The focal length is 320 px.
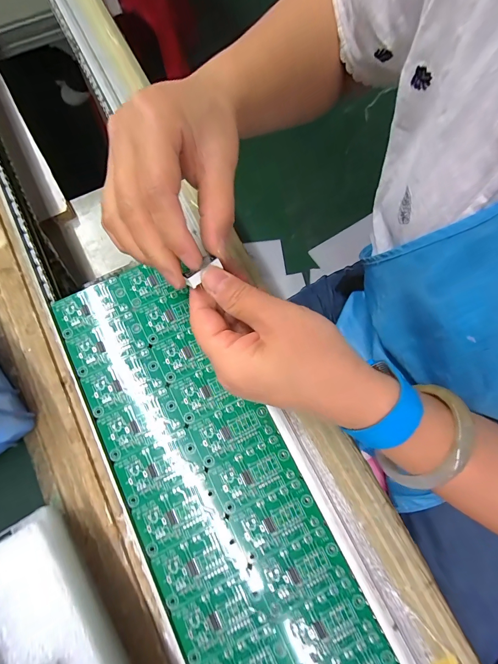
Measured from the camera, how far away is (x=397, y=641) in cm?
19.8

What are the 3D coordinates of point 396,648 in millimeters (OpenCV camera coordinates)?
(100, 216, 198)

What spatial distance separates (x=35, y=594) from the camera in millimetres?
151

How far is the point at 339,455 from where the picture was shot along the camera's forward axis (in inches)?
9.05

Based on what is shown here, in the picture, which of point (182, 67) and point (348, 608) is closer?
point (348, 608)

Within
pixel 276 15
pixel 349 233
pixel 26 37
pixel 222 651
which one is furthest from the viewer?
pixel 349 233

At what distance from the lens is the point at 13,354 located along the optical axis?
0.250 meters

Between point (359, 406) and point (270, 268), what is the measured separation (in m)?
1.068

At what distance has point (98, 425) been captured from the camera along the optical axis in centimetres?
24.1

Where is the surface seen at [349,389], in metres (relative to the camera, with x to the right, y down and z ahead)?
(0.054, 0.033, 0.172)

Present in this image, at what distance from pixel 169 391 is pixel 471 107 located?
0.862 feet

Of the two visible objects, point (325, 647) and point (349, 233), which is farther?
point (349, 233)

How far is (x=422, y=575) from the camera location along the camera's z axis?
207 millimetres

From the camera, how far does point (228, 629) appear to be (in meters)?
0.197

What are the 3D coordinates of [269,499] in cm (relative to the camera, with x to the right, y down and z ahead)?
(1.5, 12.8, 22.7)

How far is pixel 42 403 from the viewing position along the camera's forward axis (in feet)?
0.778

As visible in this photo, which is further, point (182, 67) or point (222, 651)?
point (182, 67)

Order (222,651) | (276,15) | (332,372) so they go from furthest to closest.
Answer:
1. (276,15)
2. (222,651)
3. (332,372)

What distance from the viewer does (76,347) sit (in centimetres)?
26.3

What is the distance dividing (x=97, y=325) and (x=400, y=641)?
322 mm

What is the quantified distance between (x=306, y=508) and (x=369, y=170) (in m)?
1.235

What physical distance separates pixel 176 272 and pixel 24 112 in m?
1.398

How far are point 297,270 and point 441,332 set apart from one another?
2.989ft
